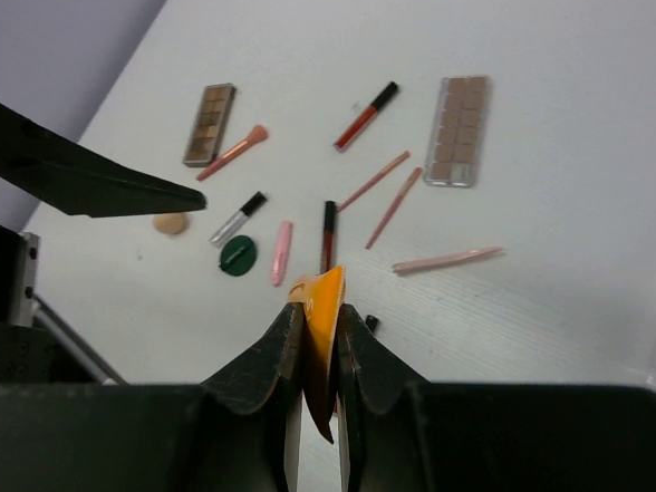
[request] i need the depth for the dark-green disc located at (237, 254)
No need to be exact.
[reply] Roughly 53 cm
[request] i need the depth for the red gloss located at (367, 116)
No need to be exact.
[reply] Roughly 52 cm
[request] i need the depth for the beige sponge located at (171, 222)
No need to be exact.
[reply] Roughly 57 cm
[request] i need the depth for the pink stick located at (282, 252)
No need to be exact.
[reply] Roughly 51 cm
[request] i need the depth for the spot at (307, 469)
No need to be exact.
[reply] Roughly 42 cm
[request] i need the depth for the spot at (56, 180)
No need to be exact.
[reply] Roughly 19 cm
